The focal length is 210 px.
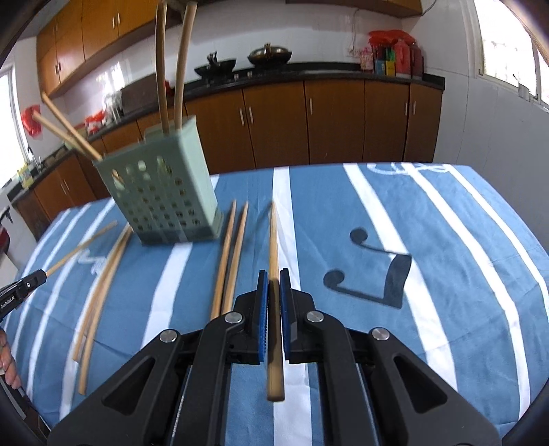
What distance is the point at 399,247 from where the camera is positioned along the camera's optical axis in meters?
0.21

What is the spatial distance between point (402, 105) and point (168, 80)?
188.4cm

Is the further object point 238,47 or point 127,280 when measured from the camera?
point 238,47

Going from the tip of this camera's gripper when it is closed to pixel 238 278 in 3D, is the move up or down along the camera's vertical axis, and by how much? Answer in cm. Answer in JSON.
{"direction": "down", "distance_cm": 2.0}

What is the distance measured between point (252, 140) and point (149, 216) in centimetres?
119.2

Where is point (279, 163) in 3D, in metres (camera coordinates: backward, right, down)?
(-1.431, 0.034, -0.411)

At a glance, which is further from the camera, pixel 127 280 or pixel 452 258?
pixel 127 280

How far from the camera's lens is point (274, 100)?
44.73 inches

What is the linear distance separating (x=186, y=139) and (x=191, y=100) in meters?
1.20

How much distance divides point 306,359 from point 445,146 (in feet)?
6.27

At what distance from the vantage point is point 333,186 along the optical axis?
32.2 cm

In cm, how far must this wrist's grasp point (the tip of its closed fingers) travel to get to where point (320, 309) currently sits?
7.3

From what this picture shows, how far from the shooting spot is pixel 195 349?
6.5 cm

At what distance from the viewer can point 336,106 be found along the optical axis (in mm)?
1172

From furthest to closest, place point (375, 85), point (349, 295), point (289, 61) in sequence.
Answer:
point (289, 61)
point (375, 85)
point (349, 295)

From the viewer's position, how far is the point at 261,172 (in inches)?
14.92

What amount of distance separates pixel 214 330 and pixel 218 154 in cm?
141.4

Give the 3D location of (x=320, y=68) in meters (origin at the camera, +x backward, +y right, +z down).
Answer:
(-1.416, 0.393, -1.307)

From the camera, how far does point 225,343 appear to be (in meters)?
0.06

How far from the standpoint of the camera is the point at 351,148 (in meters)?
1.38

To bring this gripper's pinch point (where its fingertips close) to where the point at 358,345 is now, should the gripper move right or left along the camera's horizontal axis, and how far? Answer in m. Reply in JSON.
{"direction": "right", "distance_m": 0.031}

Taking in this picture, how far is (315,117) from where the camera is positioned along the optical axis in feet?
4.00

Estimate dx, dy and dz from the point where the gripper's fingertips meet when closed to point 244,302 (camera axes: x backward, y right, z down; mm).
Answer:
(35, -15, 1)

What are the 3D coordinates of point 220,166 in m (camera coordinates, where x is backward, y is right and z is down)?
(-1.405, -0.376, -0.393)

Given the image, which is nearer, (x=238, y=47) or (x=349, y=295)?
(x=349, y=295)

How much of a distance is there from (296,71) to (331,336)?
61.94 inches

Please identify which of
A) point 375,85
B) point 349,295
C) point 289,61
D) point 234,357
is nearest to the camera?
point 234,357
